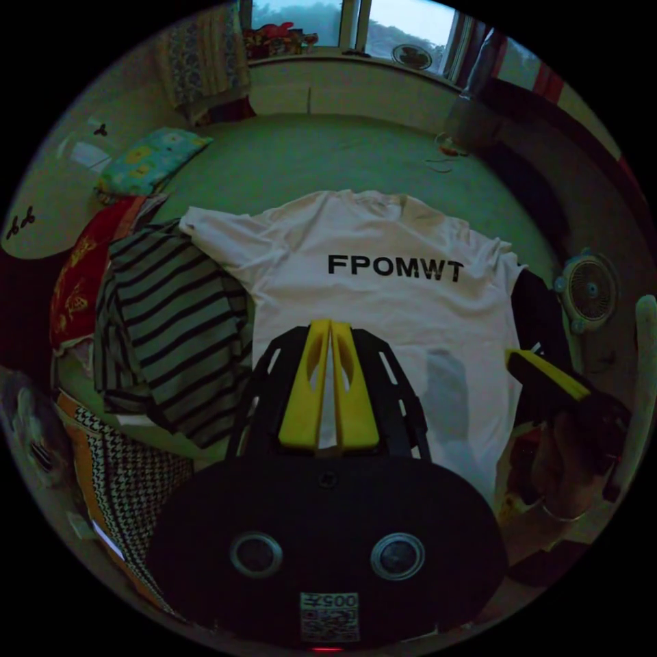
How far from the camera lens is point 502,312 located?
0.50 m

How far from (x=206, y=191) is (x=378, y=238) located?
85.7 cm

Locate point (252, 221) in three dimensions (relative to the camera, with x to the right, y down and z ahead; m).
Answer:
(-0.244, -0.347, 0.502)

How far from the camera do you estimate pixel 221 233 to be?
41.8cm

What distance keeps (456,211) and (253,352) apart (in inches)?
41.44

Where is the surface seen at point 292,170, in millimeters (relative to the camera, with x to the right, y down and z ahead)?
(-182, -769, 698)

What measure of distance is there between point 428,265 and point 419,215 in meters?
0.23

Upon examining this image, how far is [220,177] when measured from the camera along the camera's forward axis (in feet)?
2.25

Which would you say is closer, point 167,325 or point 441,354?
point 167,325

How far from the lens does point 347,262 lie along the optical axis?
0.56 meters

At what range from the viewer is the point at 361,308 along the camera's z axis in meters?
0.52

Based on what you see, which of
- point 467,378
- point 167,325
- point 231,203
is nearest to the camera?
point 167,325

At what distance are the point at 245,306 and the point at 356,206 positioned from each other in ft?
1.72

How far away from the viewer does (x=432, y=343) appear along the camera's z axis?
499 millimetres

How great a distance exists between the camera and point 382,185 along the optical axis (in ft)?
2.30

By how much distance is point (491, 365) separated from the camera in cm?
47.7

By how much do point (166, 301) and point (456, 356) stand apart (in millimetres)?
786

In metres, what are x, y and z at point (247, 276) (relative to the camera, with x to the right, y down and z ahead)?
(-0.209, -0.143, 0.440)

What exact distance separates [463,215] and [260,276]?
964 mm

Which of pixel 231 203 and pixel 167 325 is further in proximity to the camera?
pixel 231 203

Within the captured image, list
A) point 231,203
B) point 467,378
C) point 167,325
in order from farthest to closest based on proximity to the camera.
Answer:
1. point 231,203
2. point 467,378
3. point 167,325

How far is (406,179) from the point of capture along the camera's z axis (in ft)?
2.43

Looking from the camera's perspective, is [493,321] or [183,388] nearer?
[183,388]
